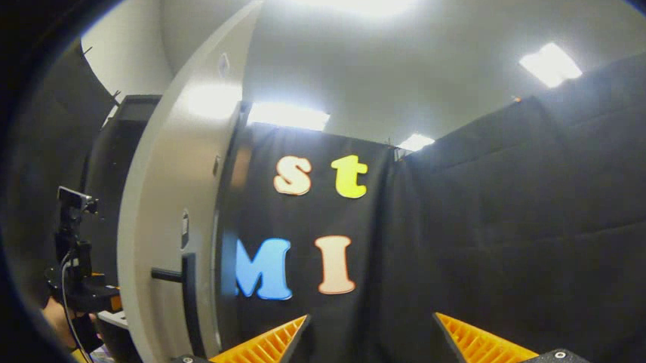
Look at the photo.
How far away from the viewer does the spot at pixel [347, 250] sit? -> 106.0 cm
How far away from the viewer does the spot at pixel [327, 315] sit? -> 88.6 cm
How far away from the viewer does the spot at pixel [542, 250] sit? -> 45.6 cm
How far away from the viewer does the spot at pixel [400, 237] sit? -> 105.0 cm
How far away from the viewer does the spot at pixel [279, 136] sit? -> 130.1 cm
